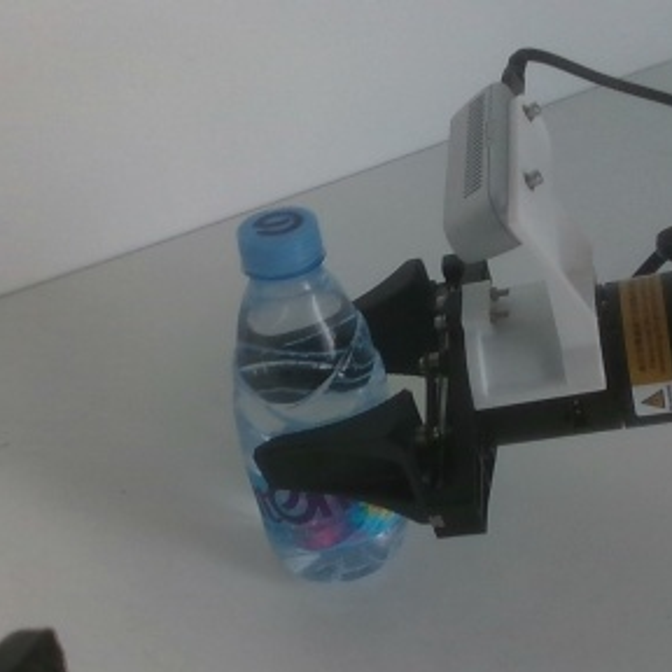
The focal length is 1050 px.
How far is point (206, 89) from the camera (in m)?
0.615
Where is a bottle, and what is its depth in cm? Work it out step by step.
Location: (309, 369)
Endpoints: (233, 404), (386, 385)
Span in pixels = sqrt((386 - 233)^2 + (404 - 385)^2) = 154 px
True span ≈ 6.0 cm
Depth = focal length * true span / span in pixels = 1050 * 6.0 / 154 = 40.9 cm
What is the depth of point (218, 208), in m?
0.677
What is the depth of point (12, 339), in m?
0.617
